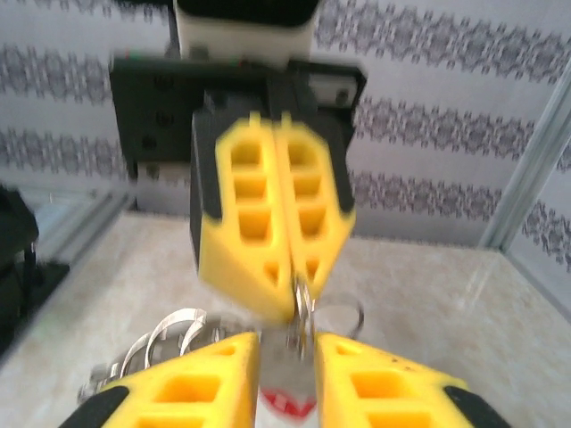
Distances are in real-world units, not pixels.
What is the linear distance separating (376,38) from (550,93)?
1.052 feet

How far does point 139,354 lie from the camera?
370 mm

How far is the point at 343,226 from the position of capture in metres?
0.113

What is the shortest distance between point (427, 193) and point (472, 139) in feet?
0.403

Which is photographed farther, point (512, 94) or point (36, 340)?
point (512, 94)

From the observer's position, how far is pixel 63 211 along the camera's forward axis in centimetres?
58.4

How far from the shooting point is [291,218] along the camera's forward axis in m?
0.109

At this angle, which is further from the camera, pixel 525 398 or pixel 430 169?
pixel 430 169

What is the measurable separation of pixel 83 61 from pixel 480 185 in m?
0.730

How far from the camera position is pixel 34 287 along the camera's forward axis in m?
0.417

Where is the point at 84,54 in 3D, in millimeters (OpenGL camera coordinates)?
(-313, 253, -540)

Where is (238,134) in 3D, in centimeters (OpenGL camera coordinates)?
(-1.5, 2.7, -11.3)

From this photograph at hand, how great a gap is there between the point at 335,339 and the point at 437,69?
0.606 meters

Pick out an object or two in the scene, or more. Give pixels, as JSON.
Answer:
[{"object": "keyring", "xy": [306, 308]}]

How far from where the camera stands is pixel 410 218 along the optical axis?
0.709 m

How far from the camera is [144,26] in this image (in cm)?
52.4

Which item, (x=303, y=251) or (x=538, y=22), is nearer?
(x=303, y=251)

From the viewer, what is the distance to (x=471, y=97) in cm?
59.4
